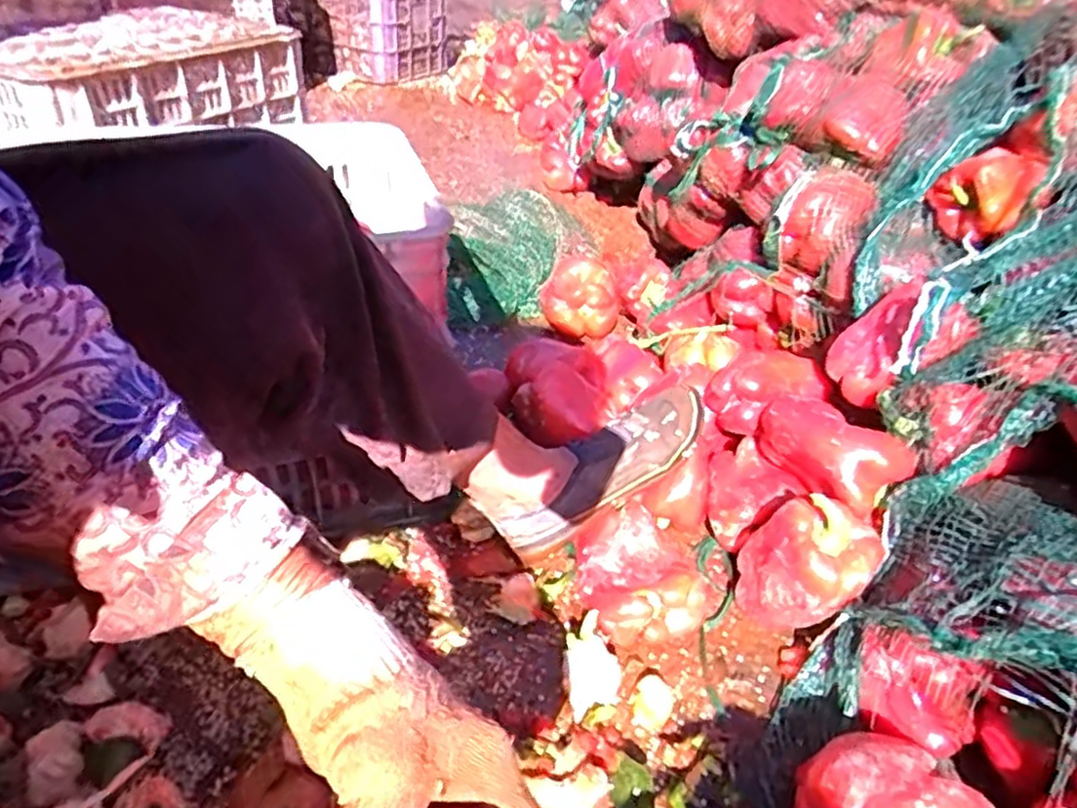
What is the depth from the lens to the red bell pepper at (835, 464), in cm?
63.9
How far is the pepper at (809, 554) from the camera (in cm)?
59.4
